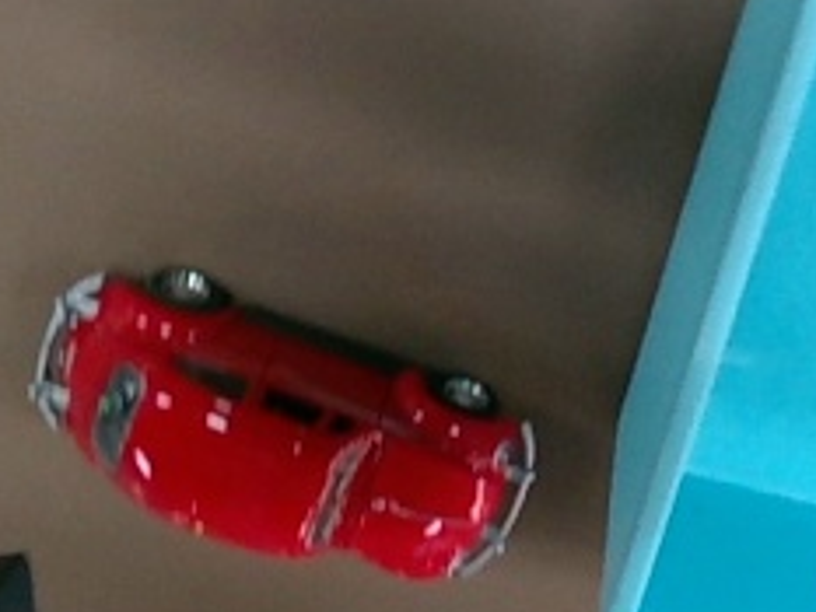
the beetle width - 50 millimeters
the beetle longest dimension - 116 millimeters
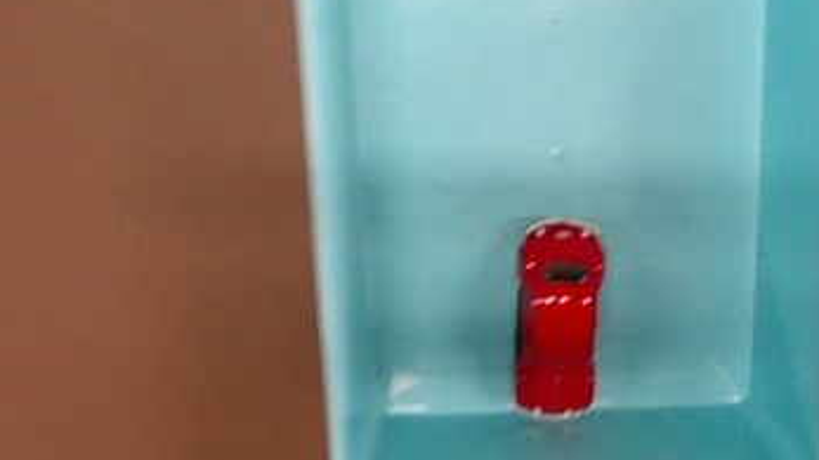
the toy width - 41 millimeters
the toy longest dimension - 106 millimeters
